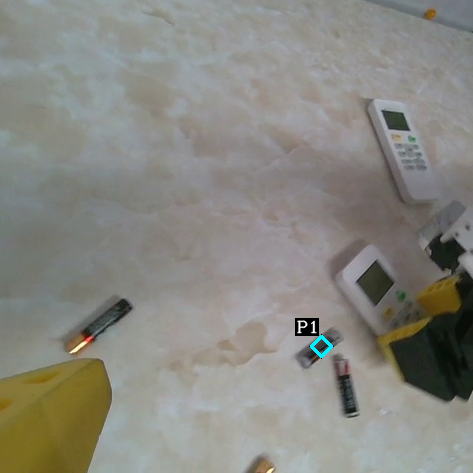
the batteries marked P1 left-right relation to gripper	right
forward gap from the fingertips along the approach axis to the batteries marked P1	16.6 centimetres
